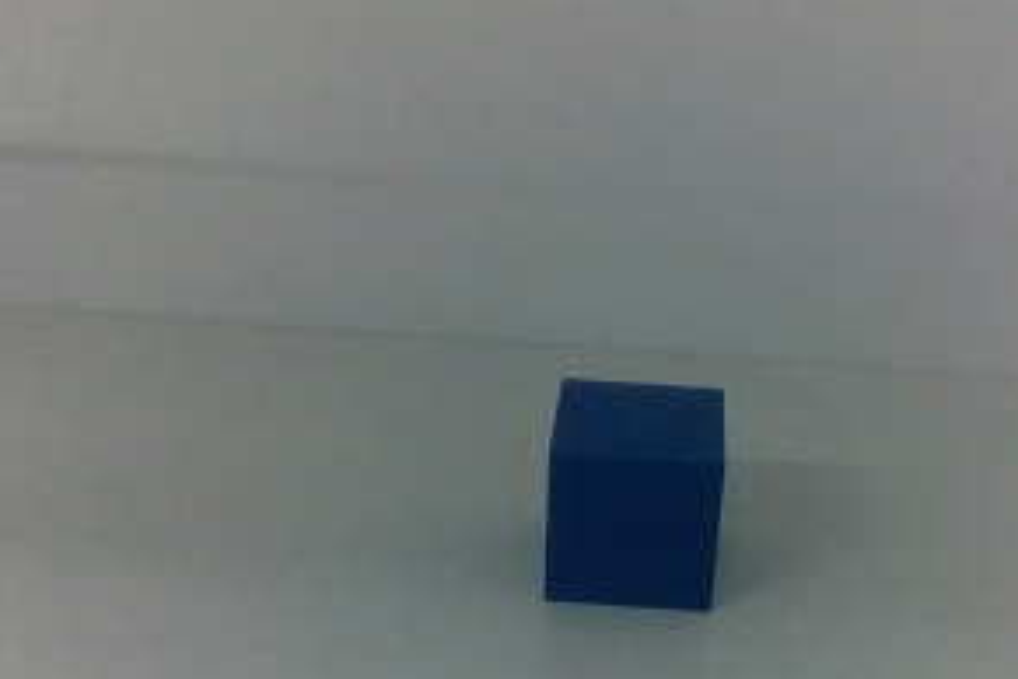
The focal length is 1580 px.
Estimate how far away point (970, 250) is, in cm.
62.7
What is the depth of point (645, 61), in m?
0.593
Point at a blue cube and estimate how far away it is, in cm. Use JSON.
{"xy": [634, 491], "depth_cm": 45.6}
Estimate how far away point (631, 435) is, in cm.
46.1
